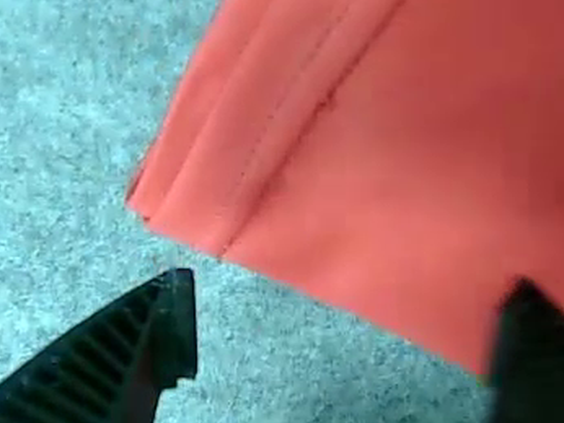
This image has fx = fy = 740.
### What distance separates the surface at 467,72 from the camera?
5.7 inches.

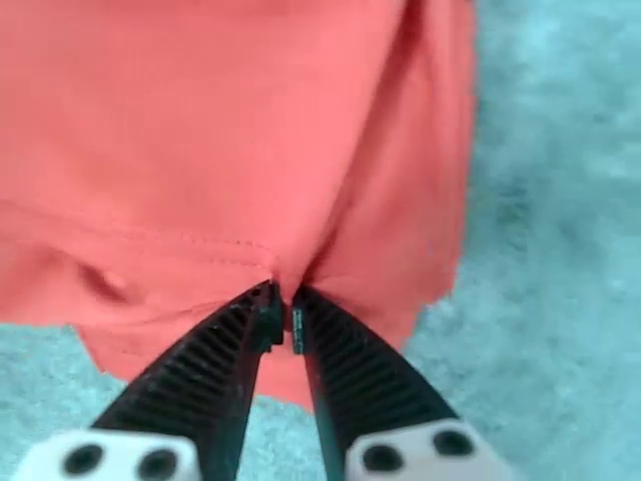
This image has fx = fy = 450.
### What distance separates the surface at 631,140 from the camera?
4.3 inches.

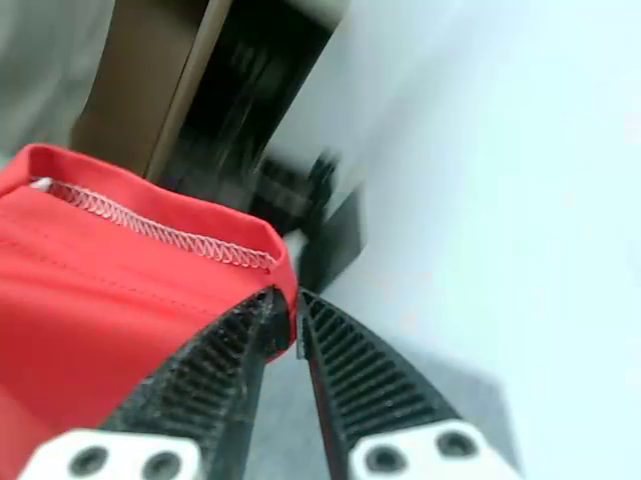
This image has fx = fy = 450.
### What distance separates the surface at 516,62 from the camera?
26.9 inches.

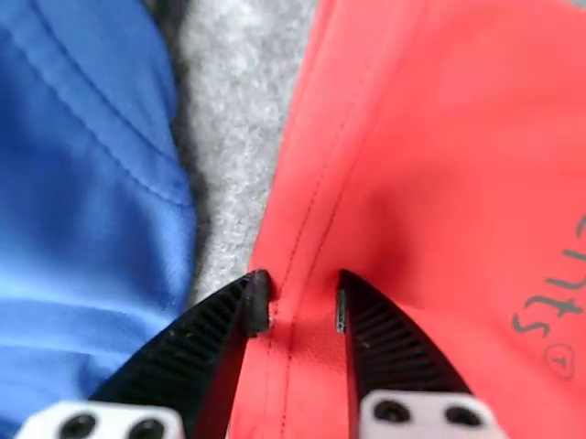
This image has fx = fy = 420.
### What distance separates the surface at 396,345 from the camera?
3.7 inches.

